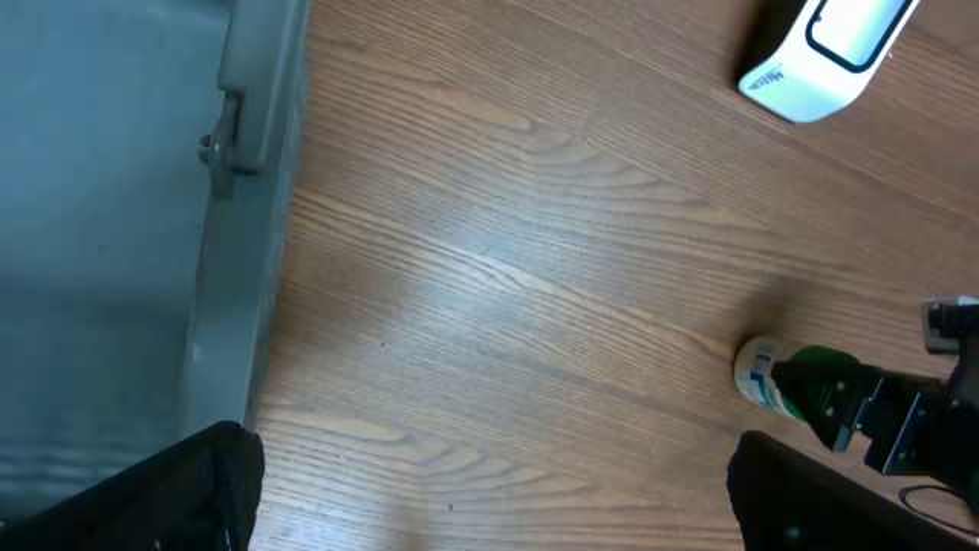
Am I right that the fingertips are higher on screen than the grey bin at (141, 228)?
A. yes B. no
B
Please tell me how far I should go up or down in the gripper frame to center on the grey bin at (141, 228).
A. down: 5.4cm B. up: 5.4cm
A
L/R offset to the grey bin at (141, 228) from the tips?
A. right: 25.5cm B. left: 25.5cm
B
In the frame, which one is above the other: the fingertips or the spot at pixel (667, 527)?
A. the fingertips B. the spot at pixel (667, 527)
A
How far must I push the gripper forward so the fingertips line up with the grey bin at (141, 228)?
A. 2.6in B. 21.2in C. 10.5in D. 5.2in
C
